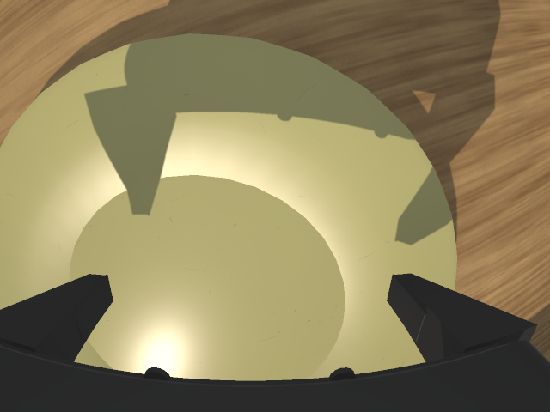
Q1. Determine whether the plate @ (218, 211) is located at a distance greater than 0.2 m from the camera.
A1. No.

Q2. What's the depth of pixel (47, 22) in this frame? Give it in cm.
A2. ~9.1 cm.

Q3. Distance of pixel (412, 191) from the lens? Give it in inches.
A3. ~4.2 in.

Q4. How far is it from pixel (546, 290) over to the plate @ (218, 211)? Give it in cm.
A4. ~23.3 cm.

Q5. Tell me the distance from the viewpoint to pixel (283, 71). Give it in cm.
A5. ~9.2 cm.

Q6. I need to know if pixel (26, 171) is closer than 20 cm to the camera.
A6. Yes.

